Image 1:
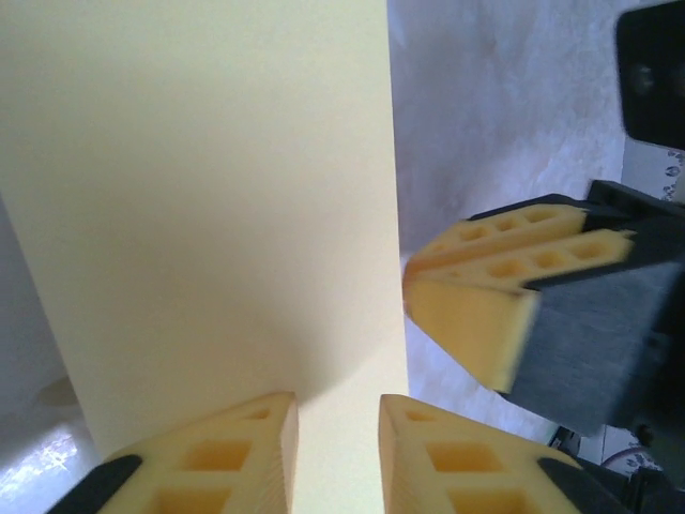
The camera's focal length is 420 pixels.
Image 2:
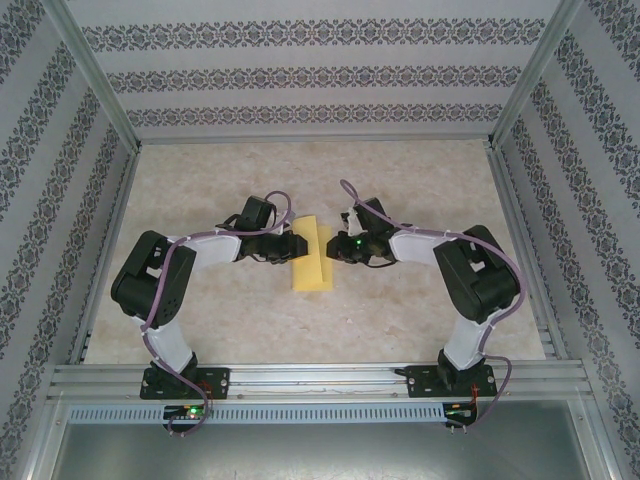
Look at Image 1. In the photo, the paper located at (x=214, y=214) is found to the left of the gripper.
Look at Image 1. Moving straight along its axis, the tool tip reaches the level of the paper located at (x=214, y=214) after 0.015 m.
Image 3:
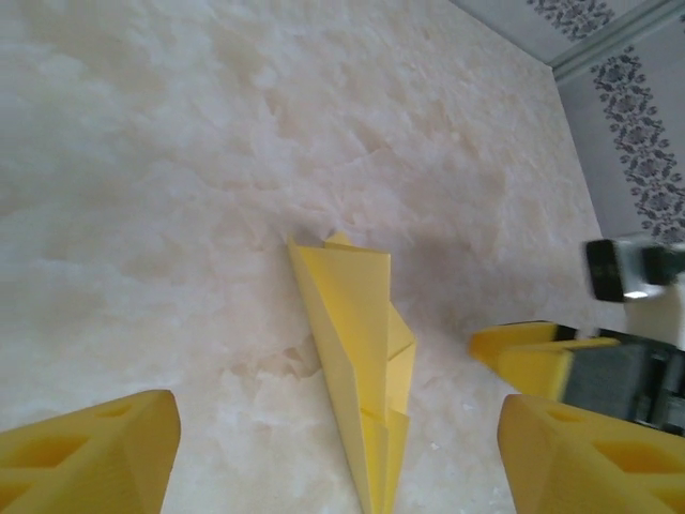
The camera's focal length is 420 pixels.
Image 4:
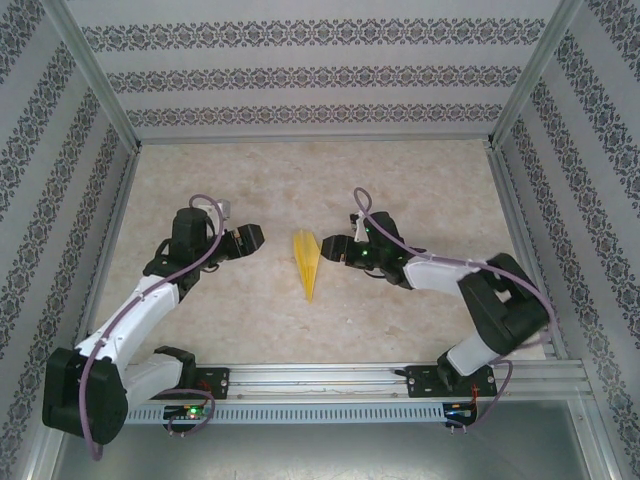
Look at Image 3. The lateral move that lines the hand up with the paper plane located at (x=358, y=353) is 0.012 m to the right.
